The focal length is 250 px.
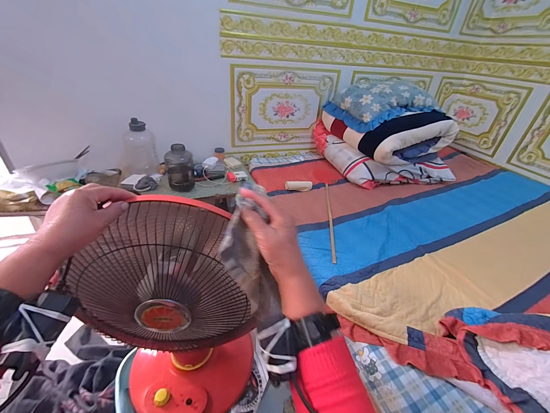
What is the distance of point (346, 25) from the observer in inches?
54.83

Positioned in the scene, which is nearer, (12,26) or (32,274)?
(32,274)

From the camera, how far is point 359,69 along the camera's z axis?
1574mm

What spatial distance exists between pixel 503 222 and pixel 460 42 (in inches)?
52.62

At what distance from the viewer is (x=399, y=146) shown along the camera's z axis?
1.245 metres

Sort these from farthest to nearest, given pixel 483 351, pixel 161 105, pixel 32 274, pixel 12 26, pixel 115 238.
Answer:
pixel 161 105, pixel 12 26, pixel 483 351, pixel 115 238, pixel 32 274

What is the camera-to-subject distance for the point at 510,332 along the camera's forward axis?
1.844 ft

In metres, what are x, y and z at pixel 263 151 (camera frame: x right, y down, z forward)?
(-0.076, -0.351, 1.600)

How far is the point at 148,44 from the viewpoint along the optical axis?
1.329 m

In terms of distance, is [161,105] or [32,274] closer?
[32,274]

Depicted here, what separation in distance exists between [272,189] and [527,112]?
1.747 m

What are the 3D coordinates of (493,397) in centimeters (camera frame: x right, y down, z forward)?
(44.9, 39.3, 51.5)

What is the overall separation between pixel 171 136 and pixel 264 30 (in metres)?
0.841

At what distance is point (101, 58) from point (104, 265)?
140.5cm

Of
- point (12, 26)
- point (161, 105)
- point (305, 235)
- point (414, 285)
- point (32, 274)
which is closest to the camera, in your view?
point (32, 274)

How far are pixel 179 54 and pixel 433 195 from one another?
62.33 inches

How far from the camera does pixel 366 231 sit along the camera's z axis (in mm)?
1001

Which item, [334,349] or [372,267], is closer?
[334,349]

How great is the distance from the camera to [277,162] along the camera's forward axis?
152.0cm

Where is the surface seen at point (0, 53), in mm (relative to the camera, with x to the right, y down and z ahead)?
(-1174, -657, 1073)

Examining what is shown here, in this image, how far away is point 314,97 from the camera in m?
1.535

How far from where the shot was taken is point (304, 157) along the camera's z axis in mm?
1651

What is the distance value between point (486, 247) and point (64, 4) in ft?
6.802
